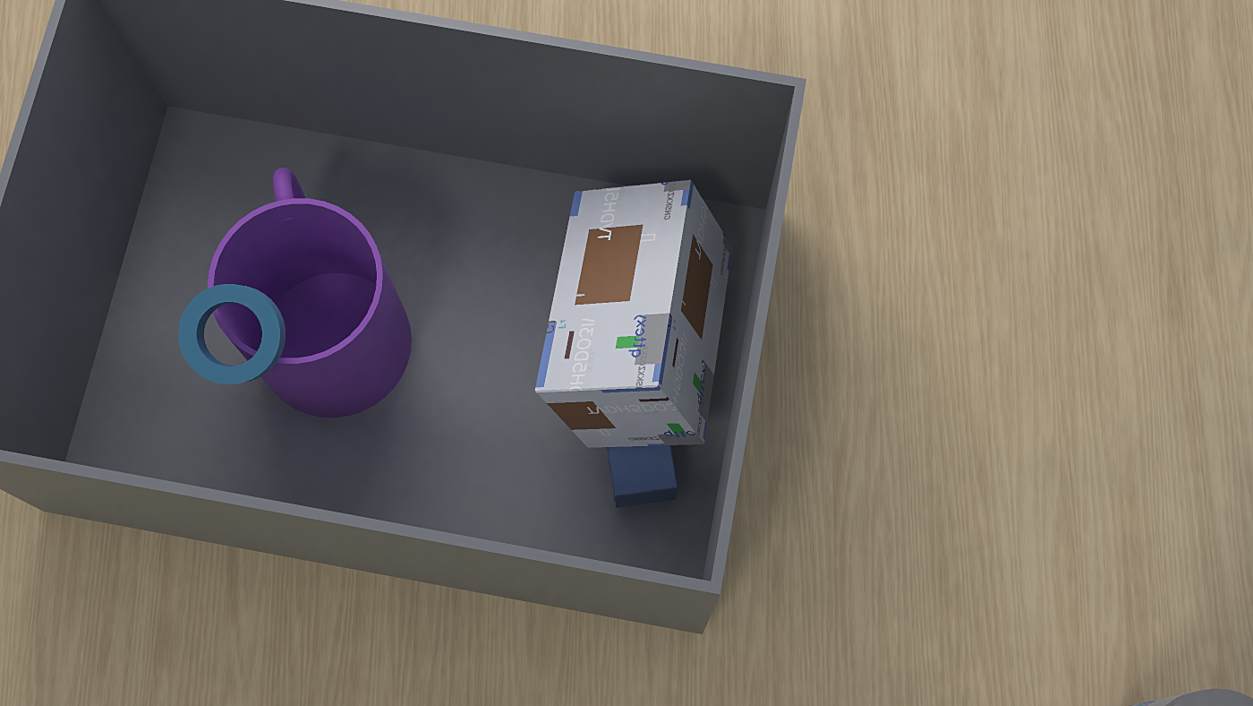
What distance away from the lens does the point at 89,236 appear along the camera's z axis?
877 millimetres

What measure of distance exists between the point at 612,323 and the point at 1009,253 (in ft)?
0.880

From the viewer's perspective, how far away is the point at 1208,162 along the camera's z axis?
3.131 ft

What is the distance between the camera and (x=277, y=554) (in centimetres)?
88.3

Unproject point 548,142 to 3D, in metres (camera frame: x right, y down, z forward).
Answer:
(-0.045, -0.121, 0.907)

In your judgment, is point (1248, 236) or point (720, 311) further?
point (1248, 236)

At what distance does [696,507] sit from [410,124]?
278mm

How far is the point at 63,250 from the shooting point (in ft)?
2.773

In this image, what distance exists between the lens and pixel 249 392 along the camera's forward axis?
2.987 feet

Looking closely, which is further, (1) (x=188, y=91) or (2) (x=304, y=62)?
(1) (x=188, y=91)

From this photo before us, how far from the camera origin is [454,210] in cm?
94.2

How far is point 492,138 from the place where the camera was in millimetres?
916

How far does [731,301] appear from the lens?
0.926m

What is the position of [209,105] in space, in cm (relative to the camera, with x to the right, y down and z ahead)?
(-25.1, -14.9, 94.7)

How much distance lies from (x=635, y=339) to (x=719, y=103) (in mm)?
130

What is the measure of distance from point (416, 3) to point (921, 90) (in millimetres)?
318
